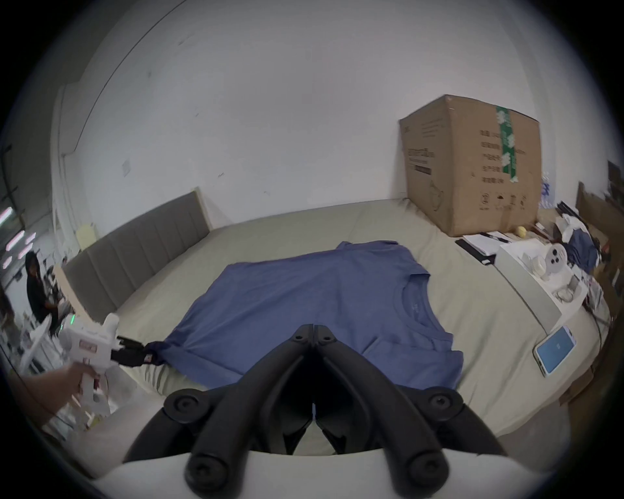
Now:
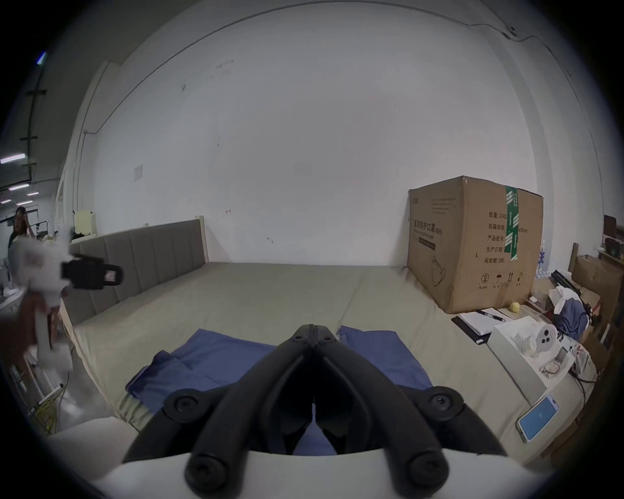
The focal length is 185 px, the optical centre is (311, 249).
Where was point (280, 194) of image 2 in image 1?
[267, 147]
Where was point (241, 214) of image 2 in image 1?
[234, 175]
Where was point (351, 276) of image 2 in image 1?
[351, 212]
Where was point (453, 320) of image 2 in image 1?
[457, 242]
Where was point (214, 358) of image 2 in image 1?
[224, 307]
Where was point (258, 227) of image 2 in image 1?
[252, 184]
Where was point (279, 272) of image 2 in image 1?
[281, 221]
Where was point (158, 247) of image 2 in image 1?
[160, 228]
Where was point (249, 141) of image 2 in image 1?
[226, 104]
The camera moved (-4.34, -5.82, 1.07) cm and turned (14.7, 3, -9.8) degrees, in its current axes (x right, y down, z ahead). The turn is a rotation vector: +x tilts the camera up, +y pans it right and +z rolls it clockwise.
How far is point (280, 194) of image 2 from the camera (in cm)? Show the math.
In image 1: (267, 147)
Lens distortion: too large to triangulate
Depth ≈ 118.9 cm
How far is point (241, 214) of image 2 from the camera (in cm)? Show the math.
In image 1: (234, 175)
Lens distortion: too large to triangulate
Depth ≈ 126.6 cm
